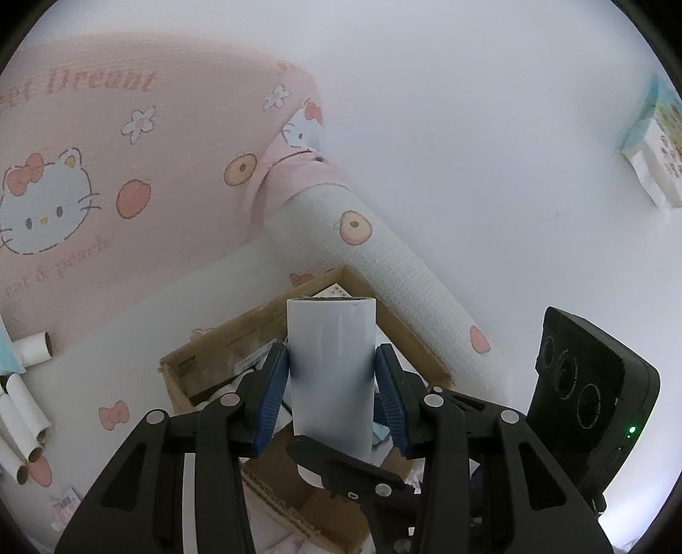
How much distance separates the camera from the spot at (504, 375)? 0.351 meters
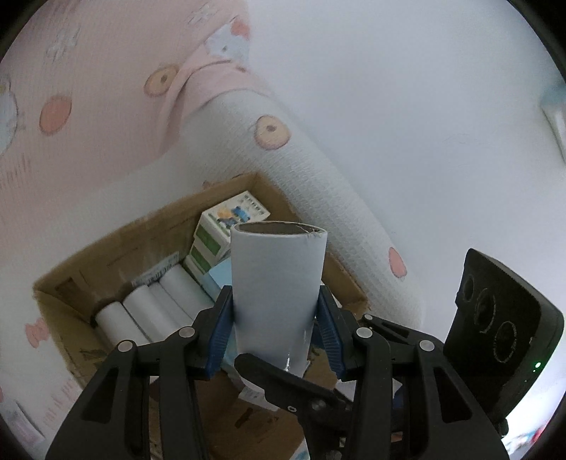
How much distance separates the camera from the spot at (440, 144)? 0.258 meters
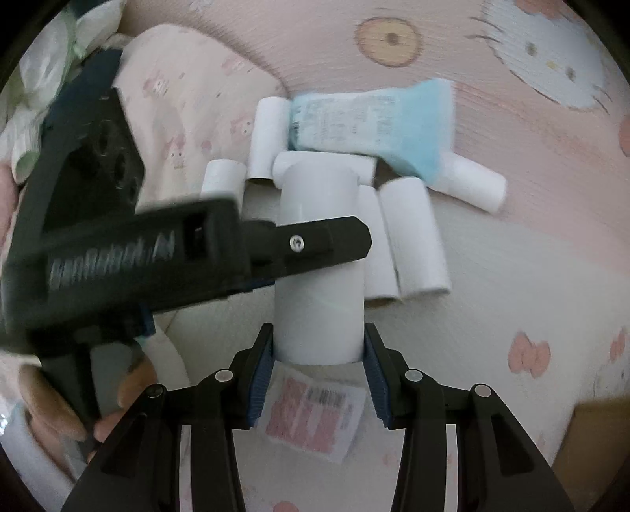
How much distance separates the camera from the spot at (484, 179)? 0.159 meters
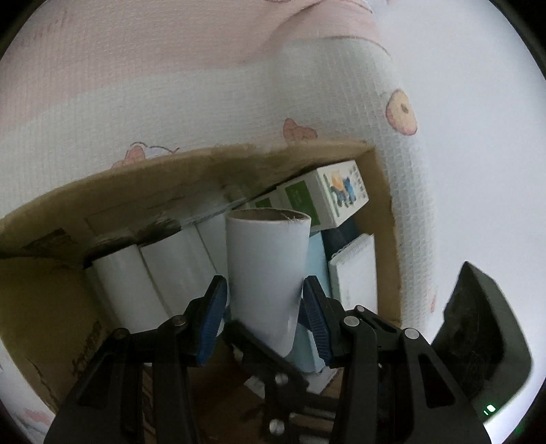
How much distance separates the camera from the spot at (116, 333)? 0.061 meters
